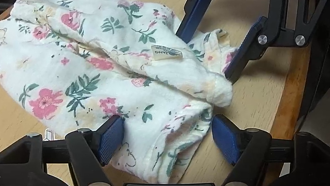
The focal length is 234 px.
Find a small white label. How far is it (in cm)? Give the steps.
Location: (166, 53)
Opposite edges: (152, 52), (182, 52)
Size in pixels = 182 - 152 = 30 px
Actual size ≈ 2.1 cm
Distance = focal length × actual size / size in pixels = 234 × 2.1 / 30 = 16.4 cm
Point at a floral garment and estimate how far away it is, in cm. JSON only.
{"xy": [97, 64], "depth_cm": 17.4}
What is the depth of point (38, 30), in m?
0.20
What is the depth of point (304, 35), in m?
0.13
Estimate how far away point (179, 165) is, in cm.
13.6
